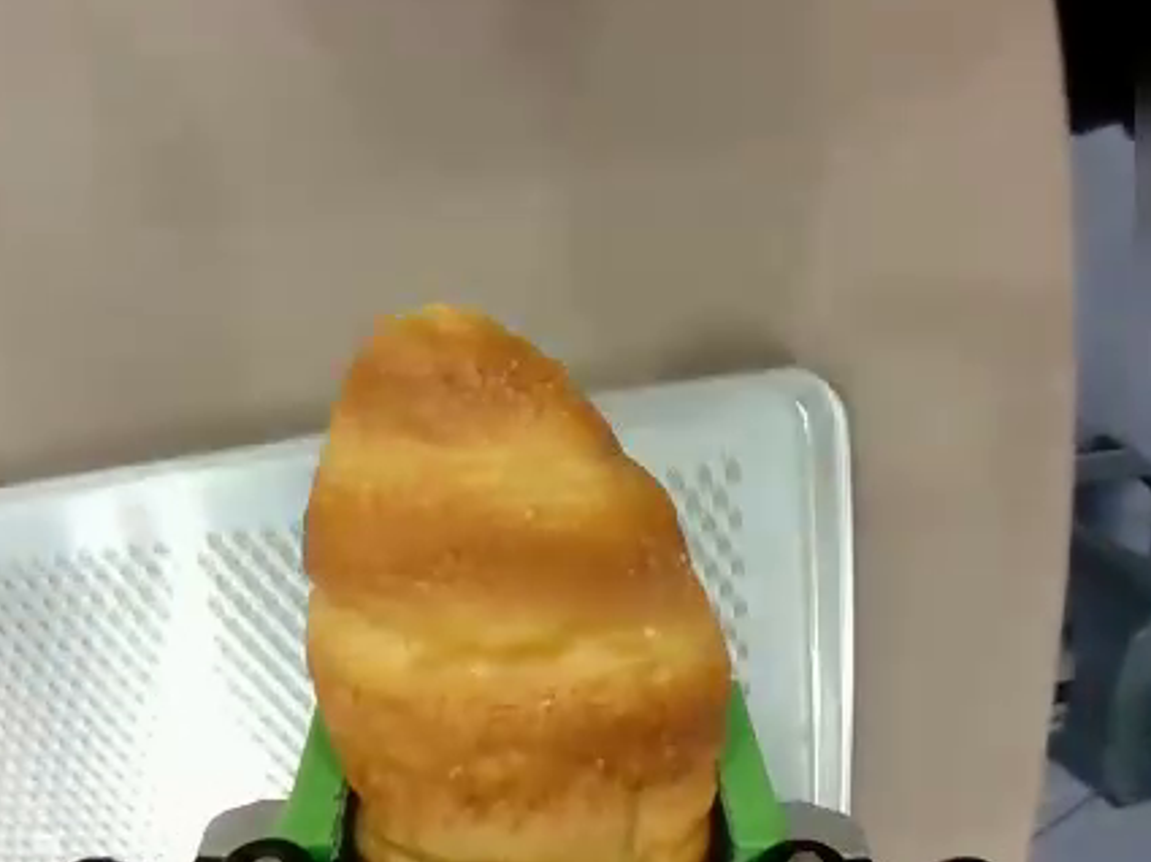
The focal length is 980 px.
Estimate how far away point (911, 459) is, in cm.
27.4
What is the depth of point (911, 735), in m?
0.303
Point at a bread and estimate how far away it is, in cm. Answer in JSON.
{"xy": [521, 668], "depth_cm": 10.4}
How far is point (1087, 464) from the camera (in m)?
1.176
